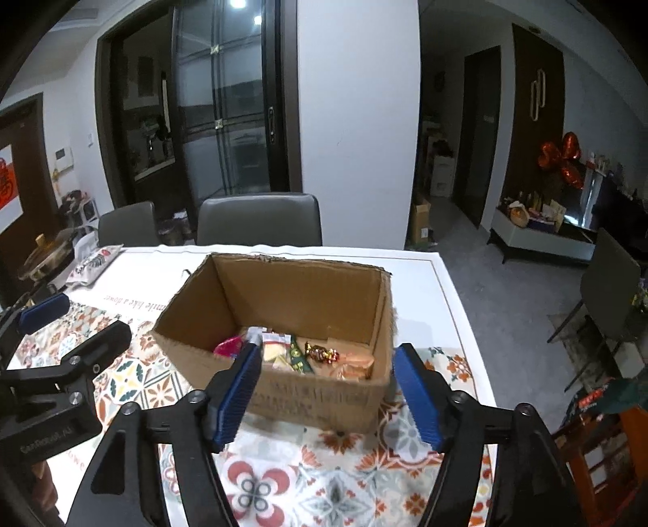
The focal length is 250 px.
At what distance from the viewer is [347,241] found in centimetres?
145.9

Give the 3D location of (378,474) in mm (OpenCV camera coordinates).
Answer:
(59, 226, 220)

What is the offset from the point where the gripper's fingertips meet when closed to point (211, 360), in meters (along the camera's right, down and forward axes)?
(-0.101, 0.033, 0.062)

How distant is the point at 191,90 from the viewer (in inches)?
39.58

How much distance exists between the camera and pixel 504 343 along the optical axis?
3.839ft

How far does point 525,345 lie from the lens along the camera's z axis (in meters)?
1.131

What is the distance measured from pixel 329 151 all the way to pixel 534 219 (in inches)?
70.02

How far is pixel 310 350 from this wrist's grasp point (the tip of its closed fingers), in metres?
0.233

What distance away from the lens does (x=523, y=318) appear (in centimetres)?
130.9

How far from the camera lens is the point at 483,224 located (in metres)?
2.220

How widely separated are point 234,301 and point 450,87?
3750 mm

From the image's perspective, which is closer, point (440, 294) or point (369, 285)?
point (369, 285)

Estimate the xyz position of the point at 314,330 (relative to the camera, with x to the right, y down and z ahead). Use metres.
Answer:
(-0.020, 0.076, 0.364)

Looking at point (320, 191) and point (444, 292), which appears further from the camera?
point (320, 191)

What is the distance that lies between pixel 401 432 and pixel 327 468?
0.336ft

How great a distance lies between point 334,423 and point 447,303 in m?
0.327

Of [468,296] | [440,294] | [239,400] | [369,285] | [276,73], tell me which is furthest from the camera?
[468,296]

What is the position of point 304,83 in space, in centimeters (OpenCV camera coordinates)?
(-11.1, -94.2, 92.8)

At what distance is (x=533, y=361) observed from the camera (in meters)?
1.035

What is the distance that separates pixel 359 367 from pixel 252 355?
8.34 inches

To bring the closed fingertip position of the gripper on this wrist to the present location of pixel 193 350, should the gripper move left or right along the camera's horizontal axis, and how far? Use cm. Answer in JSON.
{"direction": "left", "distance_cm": 11.9}

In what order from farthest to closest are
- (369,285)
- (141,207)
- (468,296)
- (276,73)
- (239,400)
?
(468,296), (276,73), (141,207), (369,285), (239,400)

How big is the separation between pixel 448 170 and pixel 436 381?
137.89 inches

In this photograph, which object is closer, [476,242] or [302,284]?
[302,284]

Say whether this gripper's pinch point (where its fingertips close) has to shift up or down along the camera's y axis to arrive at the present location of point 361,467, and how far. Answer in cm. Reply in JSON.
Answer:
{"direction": "down", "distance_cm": 18.2}

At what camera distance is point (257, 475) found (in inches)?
8.55

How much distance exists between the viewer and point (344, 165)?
1.186 metres
